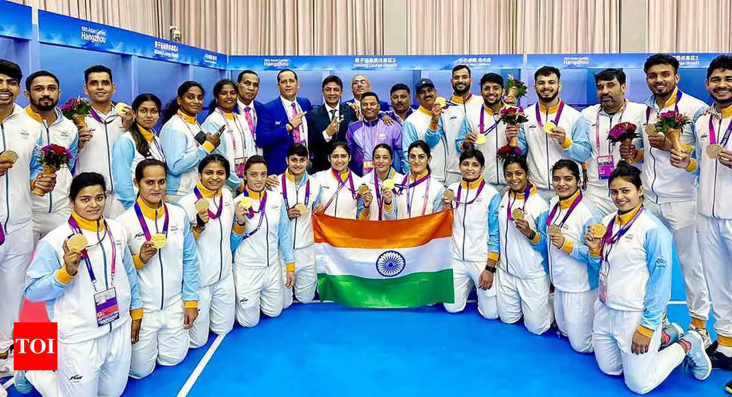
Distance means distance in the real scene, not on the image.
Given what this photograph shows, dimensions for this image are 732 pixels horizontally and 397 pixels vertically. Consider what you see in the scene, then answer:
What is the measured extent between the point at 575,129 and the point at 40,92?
4.57m

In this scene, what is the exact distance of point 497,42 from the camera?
45.9 feet

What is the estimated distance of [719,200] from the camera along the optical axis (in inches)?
171

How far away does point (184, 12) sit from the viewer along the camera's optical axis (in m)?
13.9

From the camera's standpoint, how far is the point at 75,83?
23.0 ft

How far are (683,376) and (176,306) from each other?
12.8ft

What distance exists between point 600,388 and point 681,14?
40.6 ft

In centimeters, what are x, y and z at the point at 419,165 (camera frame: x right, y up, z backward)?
(53, 32, -593)

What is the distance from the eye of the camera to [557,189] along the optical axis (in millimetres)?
4941

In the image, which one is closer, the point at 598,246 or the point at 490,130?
the point at 598,246

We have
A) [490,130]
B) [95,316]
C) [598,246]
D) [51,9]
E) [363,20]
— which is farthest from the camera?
[363,20]

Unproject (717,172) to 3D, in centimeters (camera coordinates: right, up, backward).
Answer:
(259, 19, -438)

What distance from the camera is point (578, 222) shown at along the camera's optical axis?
193 inches

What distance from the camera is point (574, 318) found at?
16.1ft

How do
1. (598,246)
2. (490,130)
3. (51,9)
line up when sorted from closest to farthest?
(598,246), (490,130), (51,9)

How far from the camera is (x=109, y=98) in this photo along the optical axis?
539 centimetres

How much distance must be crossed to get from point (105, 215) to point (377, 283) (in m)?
2.64

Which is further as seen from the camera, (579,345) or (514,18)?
(514,18)

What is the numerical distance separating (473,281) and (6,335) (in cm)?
409

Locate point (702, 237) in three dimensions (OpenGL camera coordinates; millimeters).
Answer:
(2583, -297, -4570)

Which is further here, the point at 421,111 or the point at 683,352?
the point at 421,111

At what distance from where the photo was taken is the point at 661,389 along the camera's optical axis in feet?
13.8

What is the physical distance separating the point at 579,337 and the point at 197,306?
3.13 metres
